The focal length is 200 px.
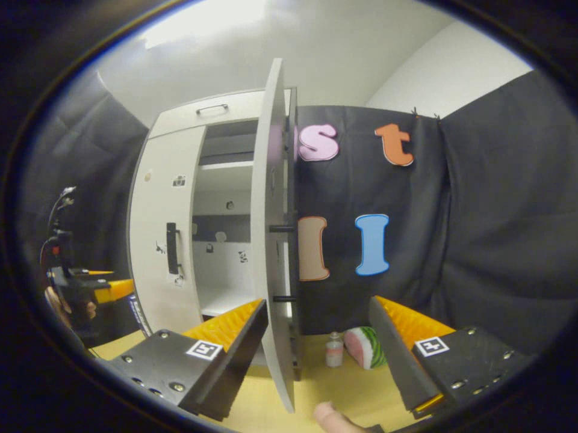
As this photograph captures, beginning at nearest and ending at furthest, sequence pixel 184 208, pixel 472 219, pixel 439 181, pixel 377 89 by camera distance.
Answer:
pixel 184 208, pixel 472 219, pixel 439 181, pixel 377 89

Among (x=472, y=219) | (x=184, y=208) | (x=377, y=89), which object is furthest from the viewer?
(x=377, y=89)

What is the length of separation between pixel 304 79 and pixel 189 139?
1.687 meters

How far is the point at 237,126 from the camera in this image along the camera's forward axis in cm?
51.8

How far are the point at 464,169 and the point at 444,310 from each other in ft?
2.634

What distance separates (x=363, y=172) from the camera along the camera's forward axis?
782 millimetres

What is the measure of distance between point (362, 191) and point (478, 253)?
0.613 m

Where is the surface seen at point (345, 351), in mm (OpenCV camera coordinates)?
(209, 634, 586)

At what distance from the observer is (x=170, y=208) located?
450 millimetres

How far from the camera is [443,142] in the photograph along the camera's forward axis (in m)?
0.715

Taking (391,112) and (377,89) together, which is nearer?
(391,112)

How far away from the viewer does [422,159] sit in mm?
736

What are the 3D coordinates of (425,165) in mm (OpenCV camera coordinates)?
(644, -289, 729)

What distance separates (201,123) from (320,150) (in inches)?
20.76

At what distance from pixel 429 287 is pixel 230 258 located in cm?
92.5

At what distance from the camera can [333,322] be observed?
2.513 ft

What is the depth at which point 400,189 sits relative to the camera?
0.753 meters

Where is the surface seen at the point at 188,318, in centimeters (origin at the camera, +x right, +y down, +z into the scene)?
(-29.7, 31.5, 41.7)

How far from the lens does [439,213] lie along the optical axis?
0.696 metres

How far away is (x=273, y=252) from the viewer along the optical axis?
243 mm

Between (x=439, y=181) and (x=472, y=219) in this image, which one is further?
(x=439, y=181)

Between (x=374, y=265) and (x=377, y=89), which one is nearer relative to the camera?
(x=374, y=265)

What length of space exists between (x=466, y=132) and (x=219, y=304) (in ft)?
4.384
